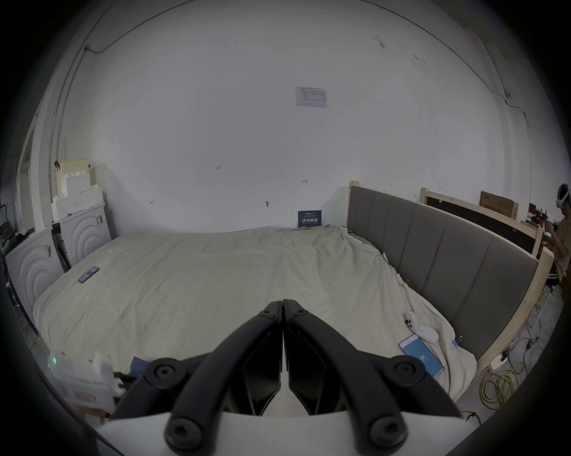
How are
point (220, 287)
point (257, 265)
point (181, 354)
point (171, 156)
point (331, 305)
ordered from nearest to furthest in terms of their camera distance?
point (181, 354) → point (331, 305) → point (220, 287) → point (257, 265) → point (171, 156)

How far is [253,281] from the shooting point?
2.043 feet

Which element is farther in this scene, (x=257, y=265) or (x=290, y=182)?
(x=290, y=182)

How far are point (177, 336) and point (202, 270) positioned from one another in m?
0.36

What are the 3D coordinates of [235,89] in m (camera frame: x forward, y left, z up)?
(0.908, 0.357, 0.997)

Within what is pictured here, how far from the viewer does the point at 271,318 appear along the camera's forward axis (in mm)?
80

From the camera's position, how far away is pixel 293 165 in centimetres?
113.2

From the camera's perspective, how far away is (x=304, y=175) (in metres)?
1.16

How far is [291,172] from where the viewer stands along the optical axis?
1146 mm

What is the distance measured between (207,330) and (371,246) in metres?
0.77

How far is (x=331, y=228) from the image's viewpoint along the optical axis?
3.808 ft

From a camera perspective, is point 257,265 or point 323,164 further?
point 323,164

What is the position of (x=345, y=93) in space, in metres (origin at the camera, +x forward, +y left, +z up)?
(0.963, -0.454, 1.021)

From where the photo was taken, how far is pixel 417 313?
36.0 centimetres

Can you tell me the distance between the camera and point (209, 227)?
1227 mm

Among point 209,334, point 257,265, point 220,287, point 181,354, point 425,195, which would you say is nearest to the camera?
point 181,354

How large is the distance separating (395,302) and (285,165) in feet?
3.38

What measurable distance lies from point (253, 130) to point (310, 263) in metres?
0.94

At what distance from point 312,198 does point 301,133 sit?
483 millimetres

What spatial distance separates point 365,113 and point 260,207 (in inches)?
43.58

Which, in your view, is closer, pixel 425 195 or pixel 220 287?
pixel 220 287

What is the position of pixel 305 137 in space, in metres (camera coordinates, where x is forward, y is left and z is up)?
(1.072, -0.136, 0.635)

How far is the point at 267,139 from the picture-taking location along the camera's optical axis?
3.475 ft
